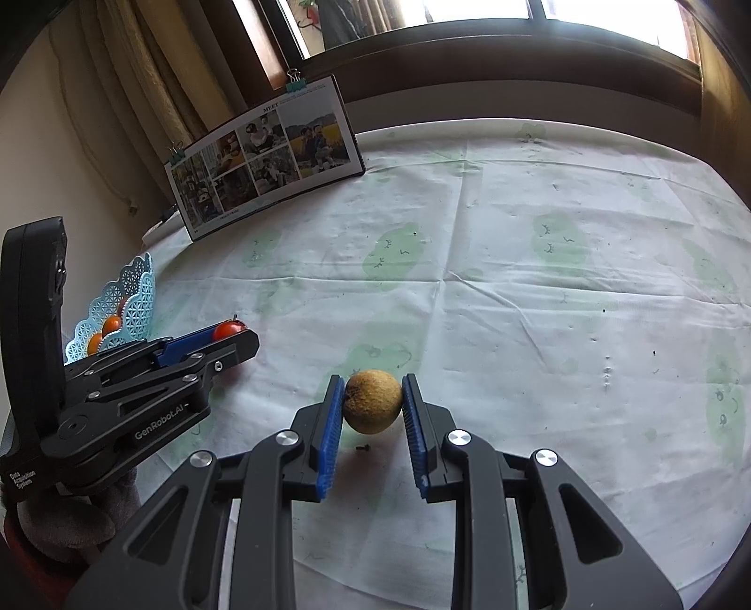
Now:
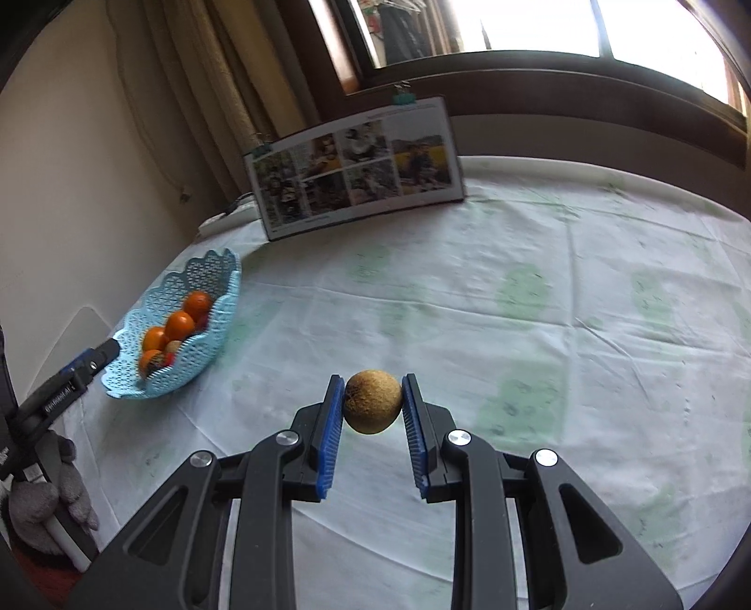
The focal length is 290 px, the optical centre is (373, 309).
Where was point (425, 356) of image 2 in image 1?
[285, 328]
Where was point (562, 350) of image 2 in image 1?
[423, 307]
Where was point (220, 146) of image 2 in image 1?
[161, 155]
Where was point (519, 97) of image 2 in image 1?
[442, 67]
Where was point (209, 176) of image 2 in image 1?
[155, 186]
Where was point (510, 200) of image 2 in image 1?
[408, 165]
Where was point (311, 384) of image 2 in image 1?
hidden
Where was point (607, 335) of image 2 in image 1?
[489, 286]
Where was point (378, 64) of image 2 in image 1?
[307, 55]
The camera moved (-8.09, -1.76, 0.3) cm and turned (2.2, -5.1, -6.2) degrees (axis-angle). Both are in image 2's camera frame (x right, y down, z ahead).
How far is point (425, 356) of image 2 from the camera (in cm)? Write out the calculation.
In image 1: (285, 328)
Lens distortion: small
Corrected for the turn = (285, 328) rotated by (-2.2, 5.1, 6.2) degrees = (310, 331)
Shift in x = 310 − 425 = -115 px
Pixels from centre = 310 − 373 = -63 px
Depth = (focal length × move right − pixels from centre × move ahead) / shift = (290 × (-8.09) − (-63) × 0.3) / (-115) = (-2346.1 − (-18.9)) / (-115) = -2327.2 / (-115) = 20.2 cm
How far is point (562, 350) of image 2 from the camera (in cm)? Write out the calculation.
In image 1: (423, 307)
Lens distortion: too large to triangulate
Depth by eye ≈ 16.1 cm
